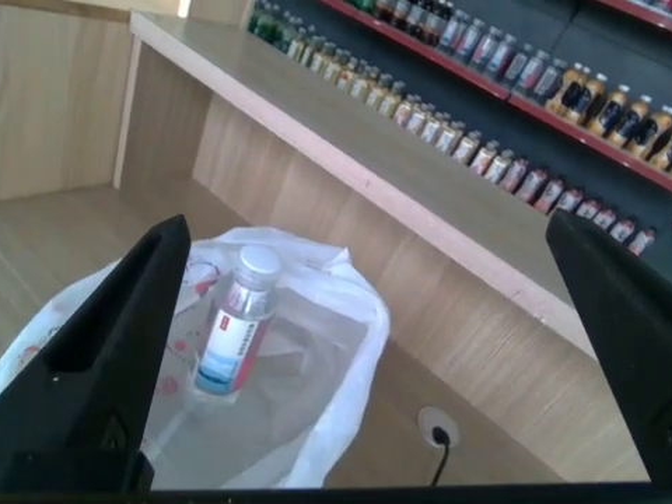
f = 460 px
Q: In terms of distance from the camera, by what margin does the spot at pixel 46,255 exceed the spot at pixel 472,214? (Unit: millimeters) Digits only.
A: 95
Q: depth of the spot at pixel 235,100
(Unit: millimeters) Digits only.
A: 474
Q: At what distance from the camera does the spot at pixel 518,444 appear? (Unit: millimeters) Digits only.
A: 559
